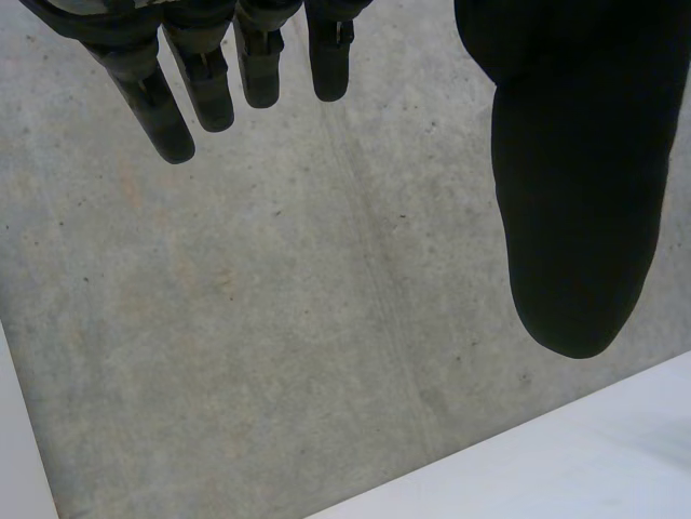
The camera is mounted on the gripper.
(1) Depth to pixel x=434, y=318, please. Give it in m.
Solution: 0.757 metres.
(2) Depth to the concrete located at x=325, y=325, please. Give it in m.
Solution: 0.717 metres.
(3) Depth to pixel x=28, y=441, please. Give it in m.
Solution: 0.608 metres.
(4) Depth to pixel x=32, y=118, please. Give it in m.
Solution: 0.646 metres.
